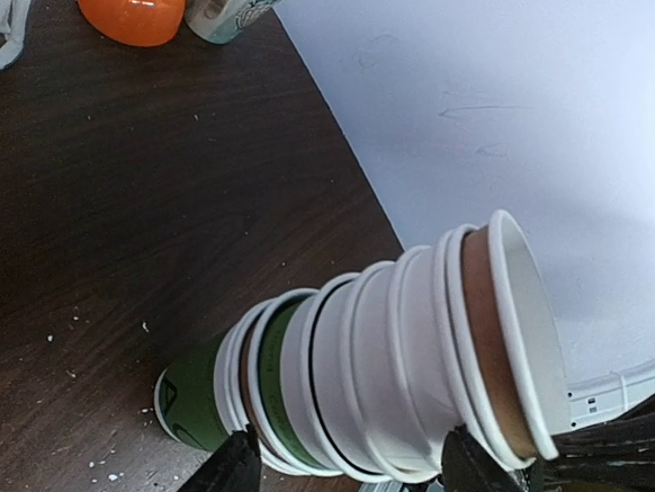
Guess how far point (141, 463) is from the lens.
approximately 19.3 cm

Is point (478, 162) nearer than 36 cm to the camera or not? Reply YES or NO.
NO

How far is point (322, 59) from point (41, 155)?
approximately 47.2 cm

